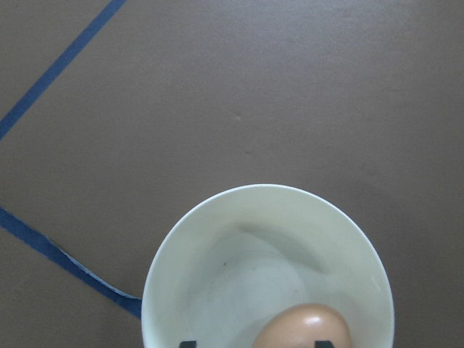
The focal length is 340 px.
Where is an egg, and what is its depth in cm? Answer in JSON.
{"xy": [305, 324], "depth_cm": 17.6}
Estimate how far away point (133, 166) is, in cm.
22.5
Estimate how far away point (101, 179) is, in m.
0.221
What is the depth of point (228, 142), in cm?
23.3
